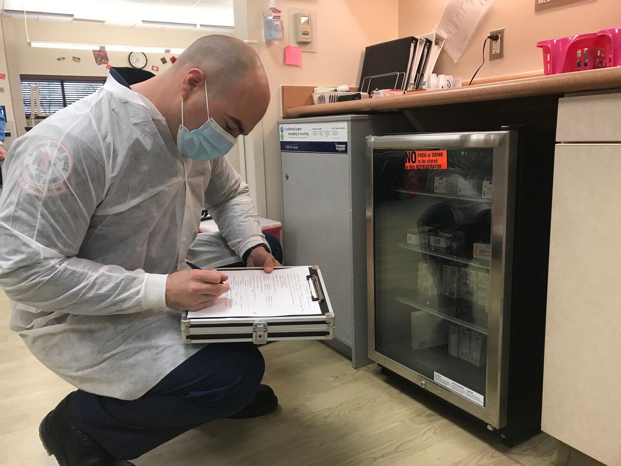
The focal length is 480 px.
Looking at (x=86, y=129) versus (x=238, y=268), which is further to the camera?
(x=238, y=268)

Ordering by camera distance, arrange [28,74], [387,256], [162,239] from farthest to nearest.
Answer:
[28,74]
[387,256]
[162,239]

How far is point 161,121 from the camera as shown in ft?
3.44

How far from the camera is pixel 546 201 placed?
1.21 meters

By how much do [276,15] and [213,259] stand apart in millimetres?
1107

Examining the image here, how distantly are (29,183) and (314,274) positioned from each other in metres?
0.68

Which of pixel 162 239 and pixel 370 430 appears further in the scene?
pixel 370 430

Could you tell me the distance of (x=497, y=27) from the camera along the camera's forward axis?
1872 mm

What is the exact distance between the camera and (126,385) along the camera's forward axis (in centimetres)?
101

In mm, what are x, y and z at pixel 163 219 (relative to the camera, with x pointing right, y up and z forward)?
(-349, 32, 1127)

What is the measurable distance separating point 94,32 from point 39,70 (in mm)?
994

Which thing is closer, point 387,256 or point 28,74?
point 387,256

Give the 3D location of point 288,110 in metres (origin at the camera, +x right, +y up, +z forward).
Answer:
(-0.09, 0.52, 2.01)

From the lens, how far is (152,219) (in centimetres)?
108

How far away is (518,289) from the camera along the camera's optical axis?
1199 mm

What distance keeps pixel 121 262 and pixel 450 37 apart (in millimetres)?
1692

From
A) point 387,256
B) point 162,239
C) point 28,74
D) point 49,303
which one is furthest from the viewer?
point 28,74

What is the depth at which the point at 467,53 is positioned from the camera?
2.00m

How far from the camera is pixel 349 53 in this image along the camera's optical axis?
2219 millimetres

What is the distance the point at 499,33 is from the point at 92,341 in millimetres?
1785

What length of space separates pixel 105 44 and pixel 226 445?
7382 mm

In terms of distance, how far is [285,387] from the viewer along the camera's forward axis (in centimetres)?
161

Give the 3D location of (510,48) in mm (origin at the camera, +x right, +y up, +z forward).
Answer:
(772, 709, 1833)
